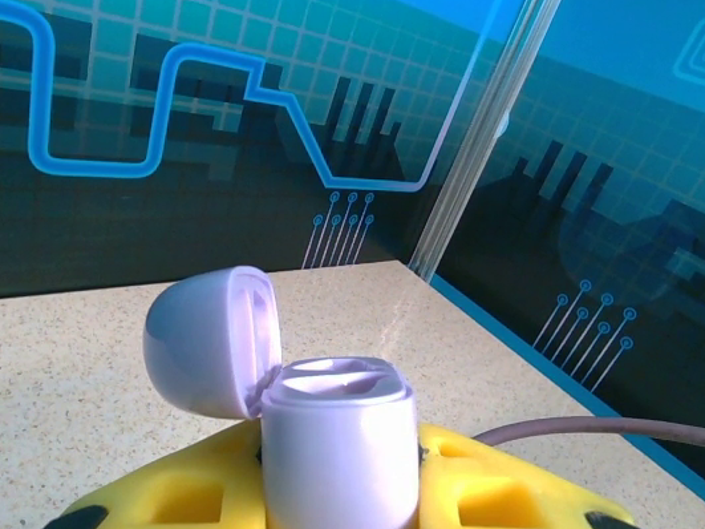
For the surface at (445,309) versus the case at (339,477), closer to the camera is the case at (339,477).
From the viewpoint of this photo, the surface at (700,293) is 68.8cm away.
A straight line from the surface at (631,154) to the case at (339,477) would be 80.6cm long.
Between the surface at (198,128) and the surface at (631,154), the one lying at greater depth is the surface at (631,154).
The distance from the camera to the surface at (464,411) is 63.5cm.
